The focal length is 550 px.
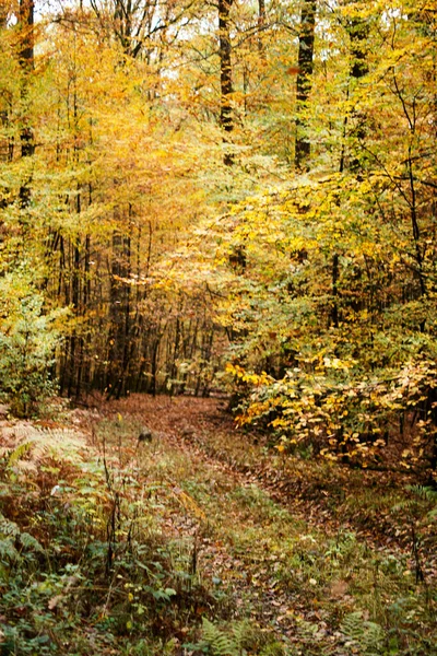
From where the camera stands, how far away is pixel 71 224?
53.4 feet

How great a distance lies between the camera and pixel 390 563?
737cm

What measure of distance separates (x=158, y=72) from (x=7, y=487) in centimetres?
1729

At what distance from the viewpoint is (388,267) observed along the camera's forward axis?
11.1m

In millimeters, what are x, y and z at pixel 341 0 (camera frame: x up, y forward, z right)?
(7940, 13445, 2983)

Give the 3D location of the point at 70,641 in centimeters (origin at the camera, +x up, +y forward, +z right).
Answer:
(-227, 402, -107)

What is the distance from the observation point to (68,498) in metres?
6.19

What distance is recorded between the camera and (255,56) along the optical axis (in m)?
15.8

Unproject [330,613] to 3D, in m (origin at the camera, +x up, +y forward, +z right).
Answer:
(-3.07, 5.95, 1.20)

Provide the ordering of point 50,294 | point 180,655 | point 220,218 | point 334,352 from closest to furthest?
point 180,655 < point 220,218 < point 334,352 < point 50,294

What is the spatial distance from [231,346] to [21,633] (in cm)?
836

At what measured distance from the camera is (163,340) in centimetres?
3906

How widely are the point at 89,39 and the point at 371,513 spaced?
57.3 feet

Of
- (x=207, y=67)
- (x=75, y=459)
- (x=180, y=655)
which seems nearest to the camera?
(x=180, y=655)

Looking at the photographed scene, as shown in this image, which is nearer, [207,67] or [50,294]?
[207,67]

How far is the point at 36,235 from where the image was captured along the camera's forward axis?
15.8m

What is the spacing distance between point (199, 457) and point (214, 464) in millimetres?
597

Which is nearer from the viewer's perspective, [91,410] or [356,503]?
[356,503]

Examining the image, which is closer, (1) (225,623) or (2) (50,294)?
(1) (225,623)

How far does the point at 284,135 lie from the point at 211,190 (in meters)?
6.99

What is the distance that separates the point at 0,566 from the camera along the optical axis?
14.8 ft

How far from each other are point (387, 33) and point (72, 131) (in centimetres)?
1157

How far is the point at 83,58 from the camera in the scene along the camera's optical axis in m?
19.2
